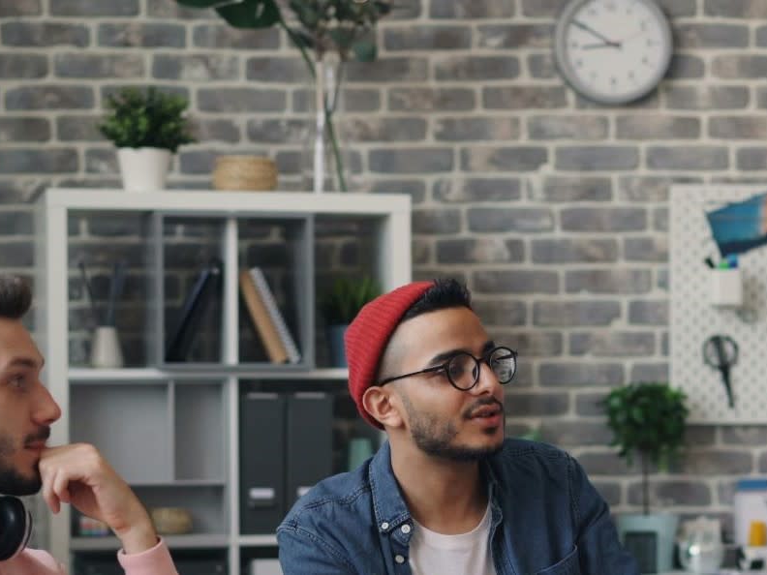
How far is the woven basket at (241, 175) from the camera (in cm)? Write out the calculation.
Endpoints: (211, 174), (278, 173)
Real size ≈ 17.0 cm
Apparent size = √((278 - 211)² + (174 - 173)²) = 67 px
Focal length ≈ 1530 px
Distance from the camera = focal length · real size / apparent size = 1530 · 17.0 / 67 = 388.2 cm
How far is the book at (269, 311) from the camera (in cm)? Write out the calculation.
Endpoints: (246, 268), (286, 364)
Real size ≈ 26.6 cm
Apparent size = √((286 - 246)² + (364 - 268)²) = 104 px
Distance from the camera = focal length · real size / apparent size = 1530 · 26.6 / 104 = 391.3 cm
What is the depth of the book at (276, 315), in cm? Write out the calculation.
Endpoints: (248, 269), (289, 363)
Real size ≈ 26.2 cm
Apparent size = √((289 - 248)² + (363 - 269)²) = 103 px
Distance from the camera = focal length · real size / apparent size = 1530 · 26.2 / 103 = 389.2 cm
